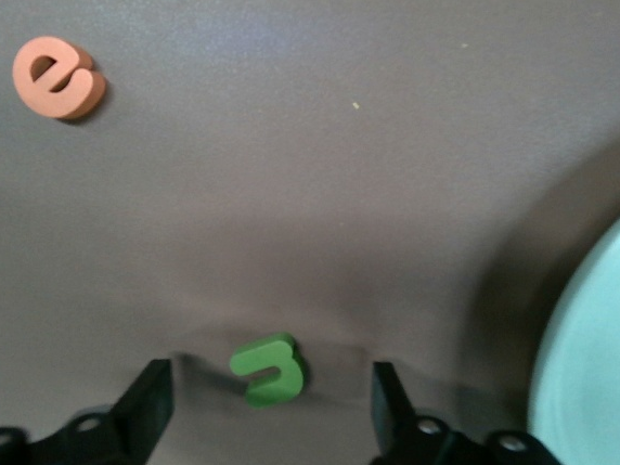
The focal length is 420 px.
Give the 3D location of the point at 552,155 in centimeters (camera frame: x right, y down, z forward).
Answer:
(8.2, -2.6, 14.3)

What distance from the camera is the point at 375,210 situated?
0.485 ft

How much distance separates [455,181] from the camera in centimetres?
14.5

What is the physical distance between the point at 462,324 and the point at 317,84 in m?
0.10

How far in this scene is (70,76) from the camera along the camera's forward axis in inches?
5.39

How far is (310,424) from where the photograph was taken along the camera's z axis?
6.44 inches

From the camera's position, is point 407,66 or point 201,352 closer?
point 407,66

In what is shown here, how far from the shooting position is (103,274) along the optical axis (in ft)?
0.51

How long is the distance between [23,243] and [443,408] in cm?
16.9

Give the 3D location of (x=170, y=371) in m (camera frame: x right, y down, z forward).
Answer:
(-0.051, 0.051, 0.154)

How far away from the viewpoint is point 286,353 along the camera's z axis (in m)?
0.15

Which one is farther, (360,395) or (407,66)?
(360,395)

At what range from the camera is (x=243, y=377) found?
6.32 inches

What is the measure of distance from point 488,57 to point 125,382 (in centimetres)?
17.7

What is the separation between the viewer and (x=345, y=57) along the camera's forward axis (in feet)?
0.46

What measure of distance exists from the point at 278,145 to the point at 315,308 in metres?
0.06

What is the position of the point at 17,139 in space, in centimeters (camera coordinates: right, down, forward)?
(-10.4, -3.3, 14.6)

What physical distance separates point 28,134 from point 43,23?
0.126ft

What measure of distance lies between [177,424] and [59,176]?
0.343ft

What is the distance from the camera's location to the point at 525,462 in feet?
0.32
